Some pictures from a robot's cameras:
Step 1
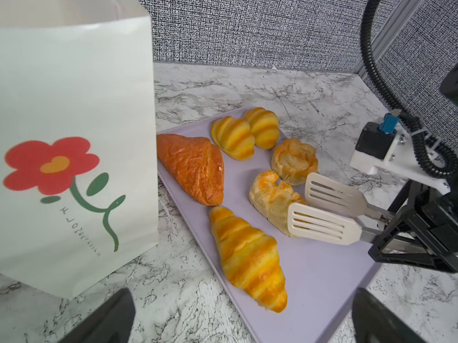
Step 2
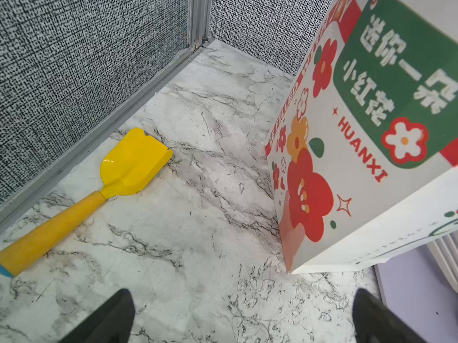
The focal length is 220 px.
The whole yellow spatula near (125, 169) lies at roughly 29 centimetres from the camera.
